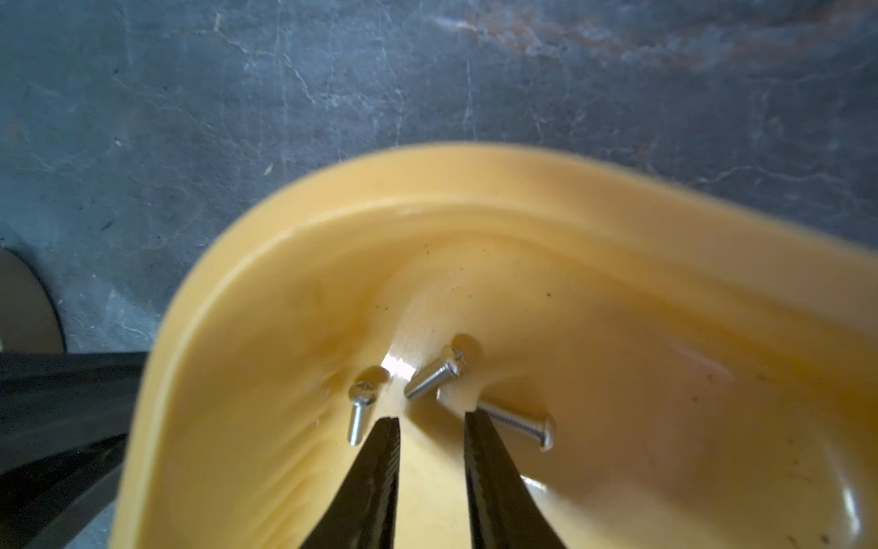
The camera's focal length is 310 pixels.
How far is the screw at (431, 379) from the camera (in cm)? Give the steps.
True span ≈ 2.4 cm
Edge pixels: (410, 400), (460, 352)
Apparent span = √((460 - 410)² + (400 - 352)²) = 69 px
Distance = focal length × true span / apparent span = 310 × 2.4 / 69 = 10.8 cm
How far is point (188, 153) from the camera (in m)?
0.12
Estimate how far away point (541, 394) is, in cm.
9.4
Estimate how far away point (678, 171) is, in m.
0.08
